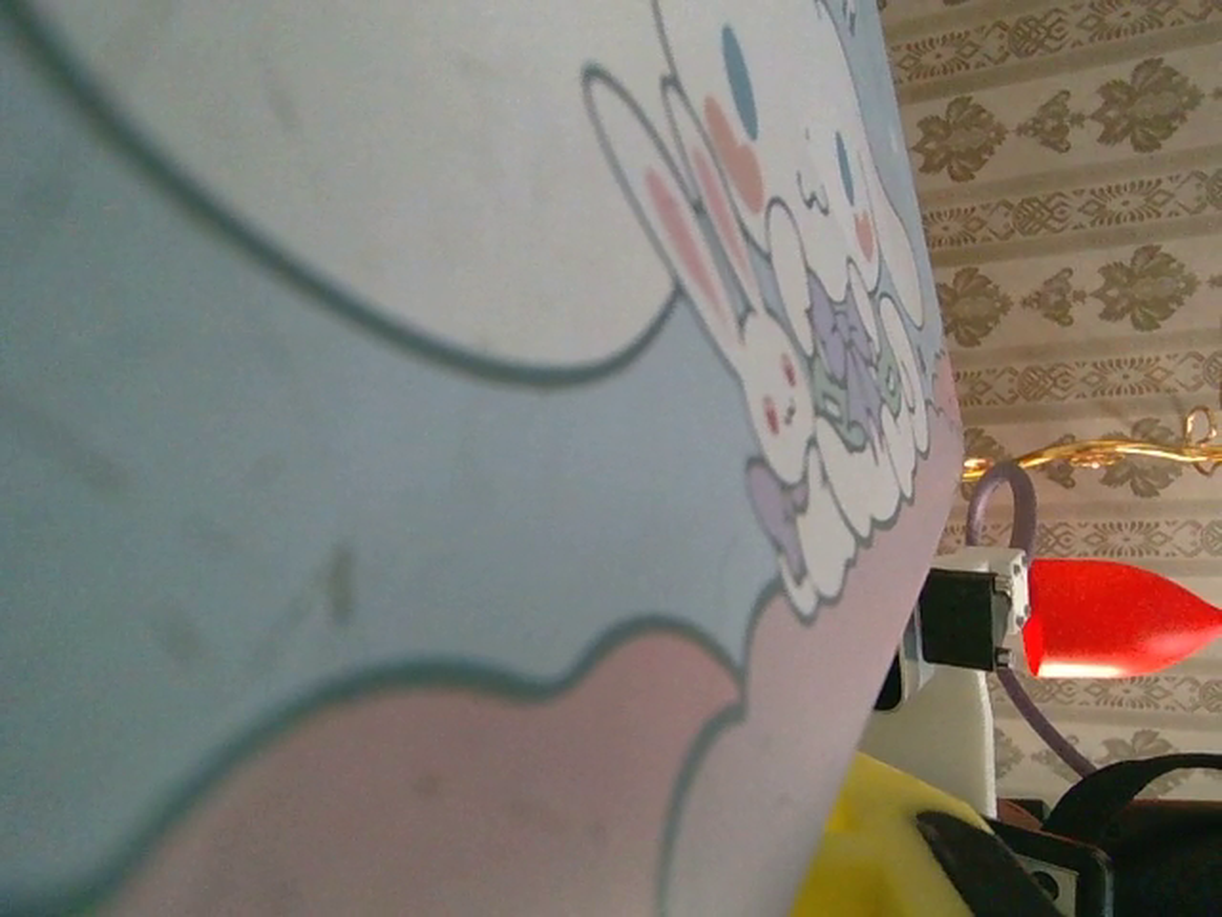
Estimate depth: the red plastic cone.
Approx. 48.2 cm.
